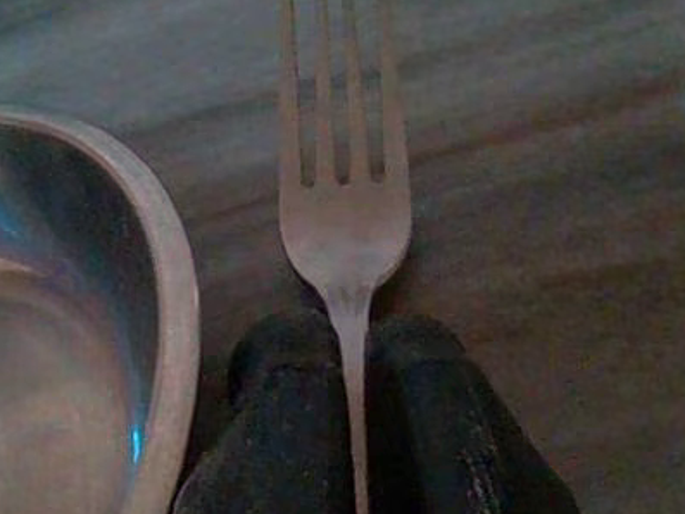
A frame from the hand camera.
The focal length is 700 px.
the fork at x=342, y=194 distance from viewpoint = 12.8 cm
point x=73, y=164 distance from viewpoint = 12.3 cm
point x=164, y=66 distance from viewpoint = 18.3 cm
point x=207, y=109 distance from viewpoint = 15.6 cm
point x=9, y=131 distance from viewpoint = 12.3 cm
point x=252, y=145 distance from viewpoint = 14.1 cm
